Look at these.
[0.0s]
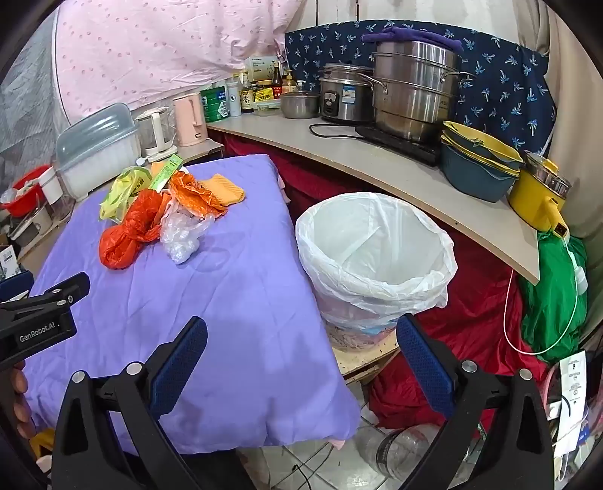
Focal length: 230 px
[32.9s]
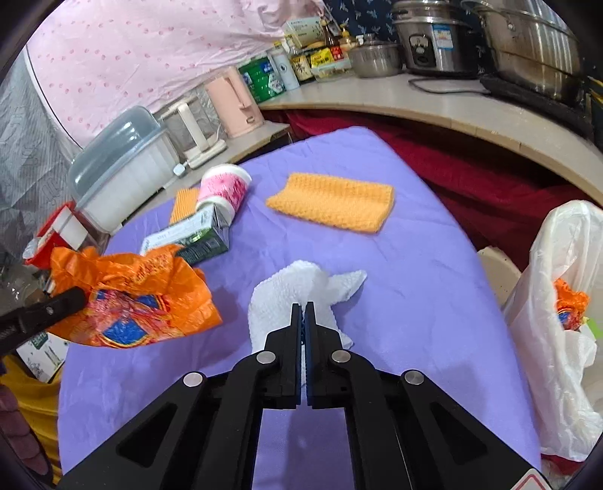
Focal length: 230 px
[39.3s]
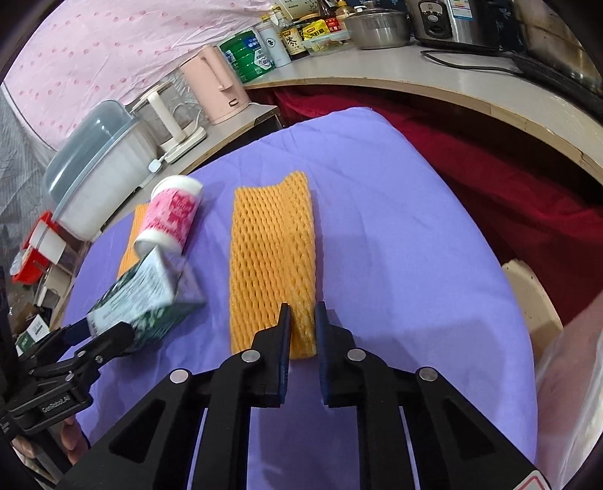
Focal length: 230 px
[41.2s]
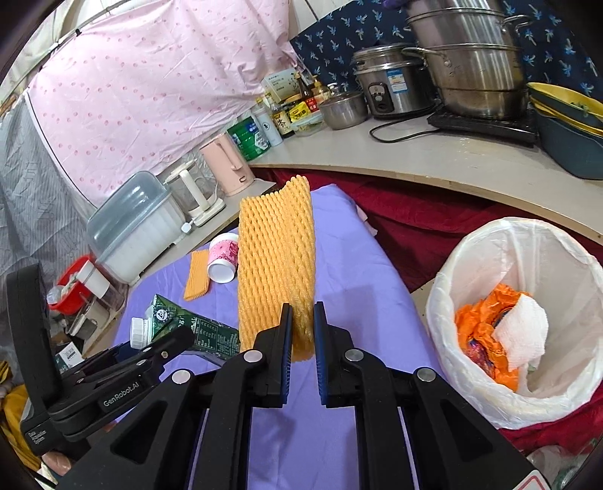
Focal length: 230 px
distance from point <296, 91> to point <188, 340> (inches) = 50
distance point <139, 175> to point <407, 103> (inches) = 38
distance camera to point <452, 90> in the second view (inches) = 13
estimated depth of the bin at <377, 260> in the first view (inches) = 20
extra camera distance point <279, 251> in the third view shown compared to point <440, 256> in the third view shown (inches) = 1
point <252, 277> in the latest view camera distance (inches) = 6
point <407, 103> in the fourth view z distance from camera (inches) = 22
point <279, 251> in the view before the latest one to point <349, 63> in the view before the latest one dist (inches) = 18
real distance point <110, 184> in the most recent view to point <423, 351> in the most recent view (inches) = 44
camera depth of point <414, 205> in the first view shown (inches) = 17
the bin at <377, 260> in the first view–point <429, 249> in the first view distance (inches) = 6
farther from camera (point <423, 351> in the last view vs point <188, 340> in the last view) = point <423, 351> in the last view
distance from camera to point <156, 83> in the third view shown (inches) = 20
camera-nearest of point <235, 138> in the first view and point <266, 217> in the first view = point <266, 217> in the first view
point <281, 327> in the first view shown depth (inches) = 11
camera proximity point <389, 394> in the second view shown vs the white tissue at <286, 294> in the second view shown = point <389, 394> in the second view shown
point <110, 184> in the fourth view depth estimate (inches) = 27
